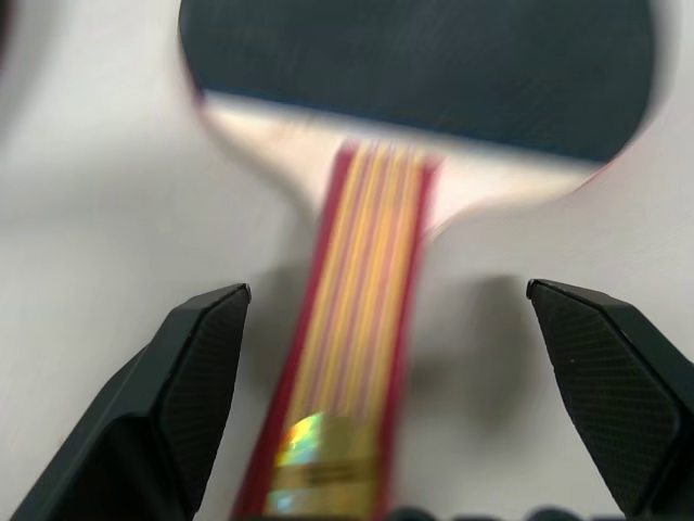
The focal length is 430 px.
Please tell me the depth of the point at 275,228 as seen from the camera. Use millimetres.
The camera is 127 mm from the point at 275,228.
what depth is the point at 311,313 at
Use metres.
Roughly 0.097 m from the viewpoint.
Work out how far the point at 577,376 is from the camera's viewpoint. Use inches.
Its depth is about 3.3 in.
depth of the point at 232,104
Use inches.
The camera is 5.0 in from the point at 232,104.
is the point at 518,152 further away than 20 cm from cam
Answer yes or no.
No.
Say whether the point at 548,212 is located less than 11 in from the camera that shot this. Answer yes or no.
Yes.
